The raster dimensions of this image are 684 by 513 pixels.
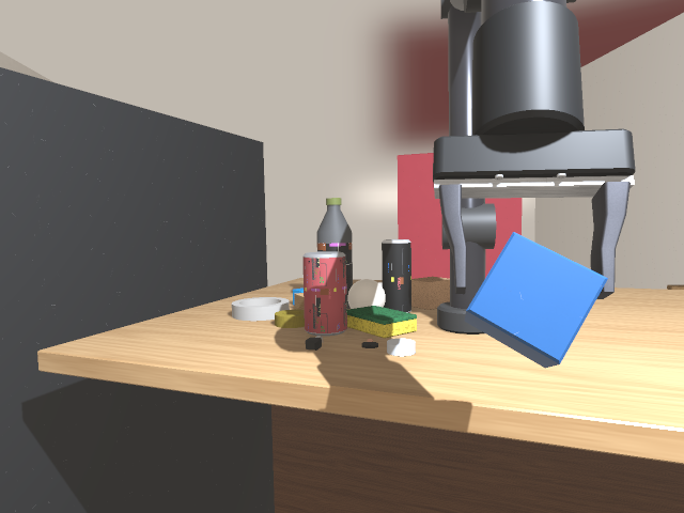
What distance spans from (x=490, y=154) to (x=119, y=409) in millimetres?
912

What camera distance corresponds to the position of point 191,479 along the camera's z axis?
1130 mm

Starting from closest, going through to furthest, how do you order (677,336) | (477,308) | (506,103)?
1. (477,308)
2. (506,103)
3. (677,336)

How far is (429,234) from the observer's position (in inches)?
110.02

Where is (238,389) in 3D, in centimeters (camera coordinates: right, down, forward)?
(-11.7, 15.0, 52.5)

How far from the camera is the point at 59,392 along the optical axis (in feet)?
2.63

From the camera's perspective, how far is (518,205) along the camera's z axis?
260.0 cm

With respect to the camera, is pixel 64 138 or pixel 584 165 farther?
pixel 64 138

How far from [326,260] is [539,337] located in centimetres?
45.9

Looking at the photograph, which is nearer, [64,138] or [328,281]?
[328,281]

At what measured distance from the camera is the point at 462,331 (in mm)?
685

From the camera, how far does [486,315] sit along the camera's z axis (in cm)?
24.6

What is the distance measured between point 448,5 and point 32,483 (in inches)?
40.65

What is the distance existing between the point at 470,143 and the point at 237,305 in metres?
0.62

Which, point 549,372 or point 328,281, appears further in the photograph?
point 328,281

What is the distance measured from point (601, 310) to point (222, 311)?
701 mm

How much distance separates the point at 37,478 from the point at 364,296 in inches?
24.38

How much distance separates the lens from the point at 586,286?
0.24 m

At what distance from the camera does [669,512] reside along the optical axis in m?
1.65

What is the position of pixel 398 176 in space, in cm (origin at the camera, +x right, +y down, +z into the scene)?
(34.2, -48.6, 283.4)

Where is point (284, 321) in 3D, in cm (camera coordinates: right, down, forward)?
(-9.2, 10.4, 74.6)

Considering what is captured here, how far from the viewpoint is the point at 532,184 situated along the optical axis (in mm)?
272

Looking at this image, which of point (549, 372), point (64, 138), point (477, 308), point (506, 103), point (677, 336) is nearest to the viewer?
point (477, 308)
